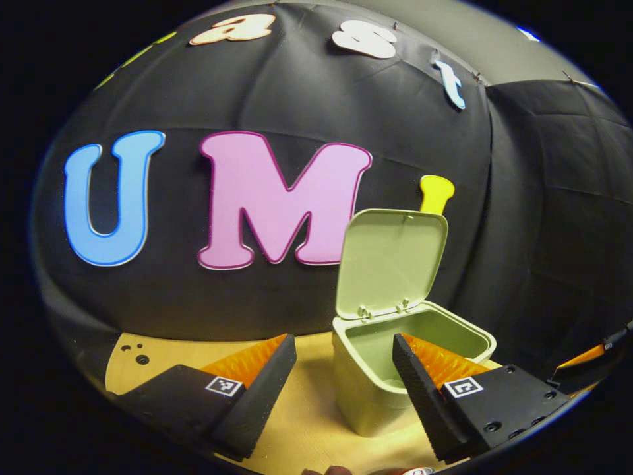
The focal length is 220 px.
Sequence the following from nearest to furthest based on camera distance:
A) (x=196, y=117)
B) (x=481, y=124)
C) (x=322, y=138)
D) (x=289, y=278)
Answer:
(x=196, y=117) → (x=322, y=138) → (x=289, y=278) → (x=481, y=124)

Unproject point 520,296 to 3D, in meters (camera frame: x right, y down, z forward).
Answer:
(0.789, 0.264, 0.502)

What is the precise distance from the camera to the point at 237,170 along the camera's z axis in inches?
14.12

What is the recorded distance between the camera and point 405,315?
0.325 m

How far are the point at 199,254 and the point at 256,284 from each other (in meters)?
0.144

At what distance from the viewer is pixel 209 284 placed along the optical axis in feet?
1.316

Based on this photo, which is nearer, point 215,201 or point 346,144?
point 215,201

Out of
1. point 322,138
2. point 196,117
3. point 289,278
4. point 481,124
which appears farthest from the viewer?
point 481,124

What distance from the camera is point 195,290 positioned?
0.393 metres

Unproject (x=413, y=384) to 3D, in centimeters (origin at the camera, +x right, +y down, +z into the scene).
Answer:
(4.8, 8.9, 7.7)

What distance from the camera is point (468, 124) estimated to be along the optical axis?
54.2 centimetres

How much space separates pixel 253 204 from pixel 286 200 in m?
0.066

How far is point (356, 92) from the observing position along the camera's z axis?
386mm

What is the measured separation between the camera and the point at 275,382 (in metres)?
0.091

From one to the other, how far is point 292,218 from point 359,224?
192mm

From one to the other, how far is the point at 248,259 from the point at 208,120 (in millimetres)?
329

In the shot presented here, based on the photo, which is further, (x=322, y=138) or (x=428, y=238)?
(x=322, y=138)

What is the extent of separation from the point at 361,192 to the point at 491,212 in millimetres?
651

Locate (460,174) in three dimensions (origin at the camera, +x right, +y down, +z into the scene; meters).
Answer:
(0.486, -0.254, 0.573)

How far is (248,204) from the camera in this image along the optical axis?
15.20 inches

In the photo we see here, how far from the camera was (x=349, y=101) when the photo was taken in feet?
1.277

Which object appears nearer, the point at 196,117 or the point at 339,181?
the point at 196,117

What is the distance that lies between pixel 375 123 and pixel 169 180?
46.7cm
